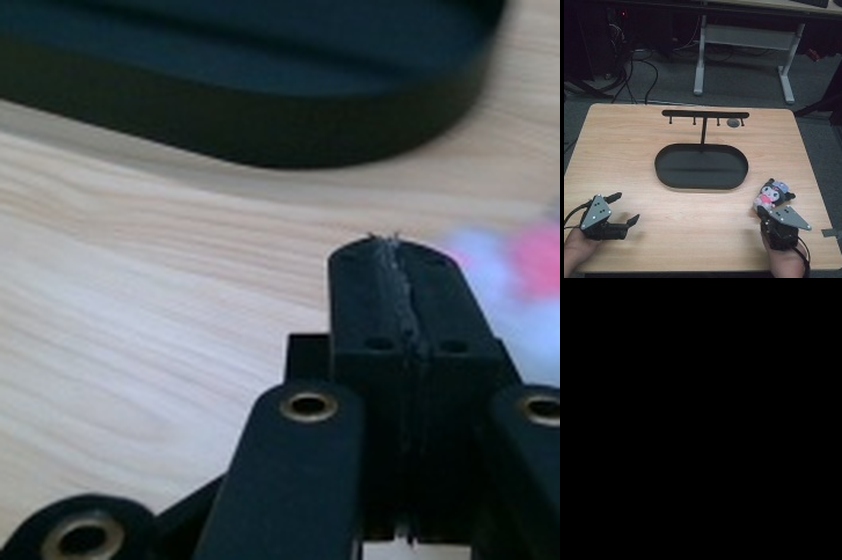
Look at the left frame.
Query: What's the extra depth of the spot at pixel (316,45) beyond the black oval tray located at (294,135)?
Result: 5.5 cm.
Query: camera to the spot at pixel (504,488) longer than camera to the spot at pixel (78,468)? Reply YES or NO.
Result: NO.
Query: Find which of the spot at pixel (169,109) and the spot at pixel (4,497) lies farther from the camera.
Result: The spot at pixel (169,109).
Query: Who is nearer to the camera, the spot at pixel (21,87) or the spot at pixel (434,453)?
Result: The spot at pixel (434,453).
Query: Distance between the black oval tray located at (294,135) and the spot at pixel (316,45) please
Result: 7.3 cm.
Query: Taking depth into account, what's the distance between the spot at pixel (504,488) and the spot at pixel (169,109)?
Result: 18.1 cm.
